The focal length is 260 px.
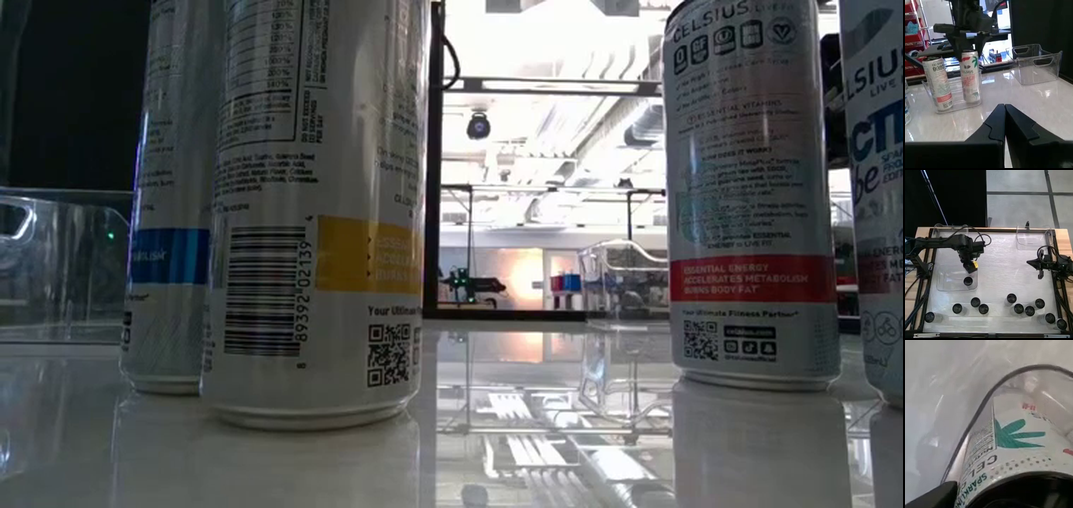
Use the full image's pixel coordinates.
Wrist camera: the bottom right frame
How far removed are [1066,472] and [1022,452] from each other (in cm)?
1.7

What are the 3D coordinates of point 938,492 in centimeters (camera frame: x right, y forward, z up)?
(-1.8, 9.1, -2.5)

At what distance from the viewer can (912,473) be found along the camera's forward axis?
9.91 inches

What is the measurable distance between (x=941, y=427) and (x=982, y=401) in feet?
0.146

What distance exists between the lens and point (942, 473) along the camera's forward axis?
0.254 metres

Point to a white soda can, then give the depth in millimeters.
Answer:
[1034, 505], 79 millimeters

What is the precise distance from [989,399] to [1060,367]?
0.228 ft

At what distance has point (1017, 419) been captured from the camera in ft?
0.382

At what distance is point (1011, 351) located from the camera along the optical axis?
222mm

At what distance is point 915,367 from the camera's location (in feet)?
0.725

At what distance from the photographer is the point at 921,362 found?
22.0cm

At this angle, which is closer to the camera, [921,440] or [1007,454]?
[1007,454]

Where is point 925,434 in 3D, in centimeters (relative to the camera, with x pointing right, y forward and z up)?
(-5.8, 24.0, -1.0)

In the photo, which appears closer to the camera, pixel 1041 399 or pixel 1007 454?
pixel 1007 454

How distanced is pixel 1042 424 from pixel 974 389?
127mm

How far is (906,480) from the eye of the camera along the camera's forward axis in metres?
0.254

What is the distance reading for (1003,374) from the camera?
0.228m

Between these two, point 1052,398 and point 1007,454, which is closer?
point 1007,454
